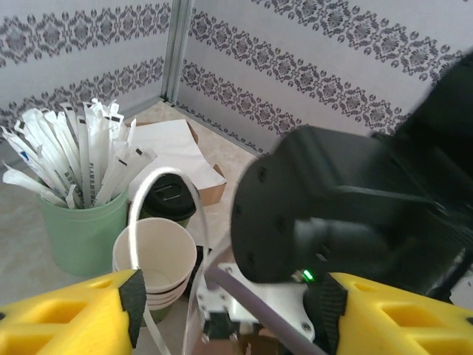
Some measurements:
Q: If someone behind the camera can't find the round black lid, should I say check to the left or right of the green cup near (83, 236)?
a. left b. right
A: b.
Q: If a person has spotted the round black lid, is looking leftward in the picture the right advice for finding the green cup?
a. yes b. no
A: a.
